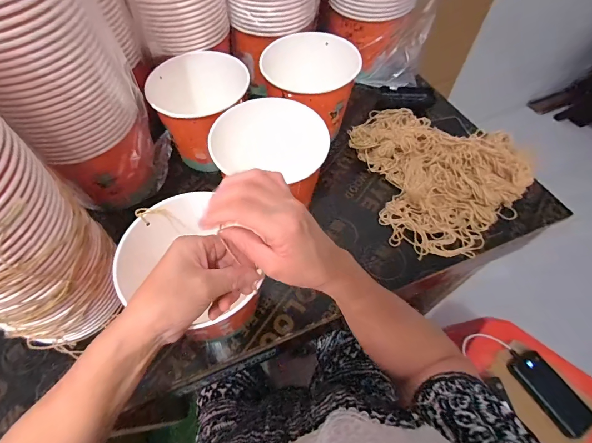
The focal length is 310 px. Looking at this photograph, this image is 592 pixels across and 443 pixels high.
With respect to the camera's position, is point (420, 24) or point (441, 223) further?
point (420, 24)

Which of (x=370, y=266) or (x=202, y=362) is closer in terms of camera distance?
(x=202, y=362)

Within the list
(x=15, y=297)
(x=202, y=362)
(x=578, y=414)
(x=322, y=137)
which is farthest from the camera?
(x=578, y=414)

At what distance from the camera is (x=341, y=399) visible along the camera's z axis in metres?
0.328

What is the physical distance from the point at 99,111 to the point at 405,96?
0.571 m

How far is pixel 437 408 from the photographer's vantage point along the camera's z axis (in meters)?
0.304

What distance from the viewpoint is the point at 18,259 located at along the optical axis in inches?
10.28

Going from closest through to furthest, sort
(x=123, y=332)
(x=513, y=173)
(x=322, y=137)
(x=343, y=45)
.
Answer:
(x=123, y=332)
(x=322, y=137)
(x=513, y=173)
(x=343, y=45)

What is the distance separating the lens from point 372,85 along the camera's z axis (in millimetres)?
699

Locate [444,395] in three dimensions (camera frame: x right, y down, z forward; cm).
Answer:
(14.3, 17.0, 30.8)

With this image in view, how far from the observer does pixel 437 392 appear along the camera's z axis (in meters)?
0.315

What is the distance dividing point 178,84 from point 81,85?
235 millimetres

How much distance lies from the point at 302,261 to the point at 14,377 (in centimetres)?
43.0

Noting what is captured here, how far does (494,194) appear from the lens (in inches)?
19.28

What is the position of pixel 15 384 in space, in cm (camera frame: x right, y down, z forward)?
(-37.4, 21.7, 37.1)

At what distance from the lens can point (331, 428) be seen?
0.288 meters

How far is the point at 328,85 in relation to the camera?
0.510m

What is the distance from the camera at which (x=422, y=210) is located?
0.512 m

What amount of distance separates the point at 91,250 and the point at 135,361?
187 mm

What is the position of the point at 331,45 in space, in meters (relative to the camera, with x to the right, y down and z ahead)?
(0.056, -0.296, 0.554)

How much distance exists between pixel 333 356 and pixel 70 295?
490 millimetres

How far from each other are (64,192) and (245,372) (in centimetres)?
51.5

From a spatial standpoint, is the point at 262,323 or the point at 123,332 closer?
the point at 123,332
